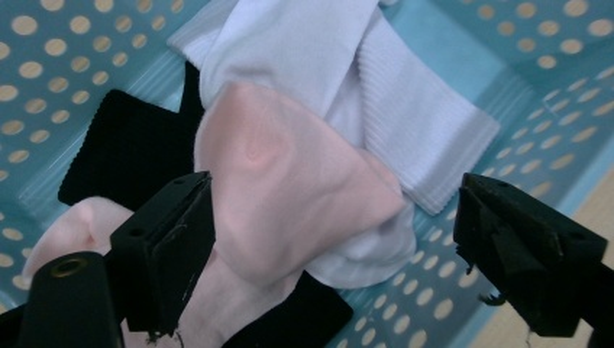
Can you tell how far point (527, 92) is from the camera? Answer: Roughly 7.7 inches.
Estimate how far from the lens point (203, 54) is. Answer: Roughly 7.1 inches.
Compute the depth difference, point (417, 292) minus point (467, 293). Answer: Roughly 1.1 inches.
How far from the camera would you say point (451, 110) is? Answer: Roughly 7.4 inches.
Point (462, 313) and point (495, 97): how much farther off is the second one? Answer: Roughly 3.6 inches.
